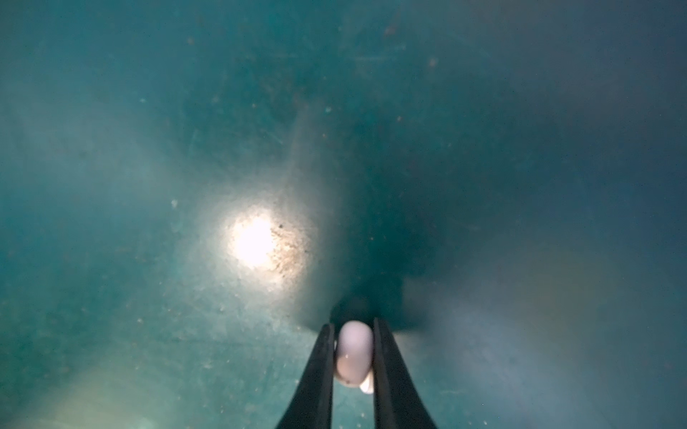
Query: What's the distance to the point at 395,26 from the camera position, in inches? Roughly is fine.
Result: approx. 3 inches
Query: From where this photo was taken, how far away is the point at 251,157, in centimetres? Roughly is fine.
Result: approx. 8 centimetres
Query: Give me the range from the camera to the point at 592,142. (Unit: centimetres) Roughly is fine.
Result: approx. 7 centimetres
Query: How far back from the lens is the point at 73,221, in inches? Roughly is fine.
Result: approx. 4 inches
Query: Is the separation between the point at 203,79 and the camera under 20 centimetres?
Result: yes
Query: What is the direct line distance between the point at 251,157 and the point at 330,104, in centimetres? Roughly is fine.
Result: approx. 3 centimetres
